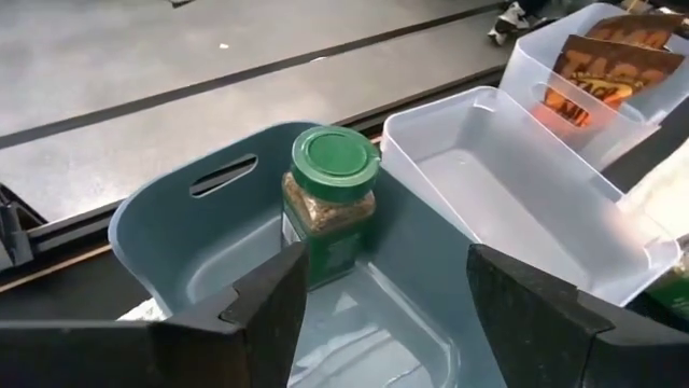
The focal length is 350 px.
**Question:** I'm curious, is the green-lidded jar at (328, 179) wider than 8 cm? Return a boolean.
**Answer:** false

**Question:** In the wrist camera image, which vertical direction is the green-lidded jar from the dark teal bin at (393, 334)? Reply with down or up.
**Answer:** up

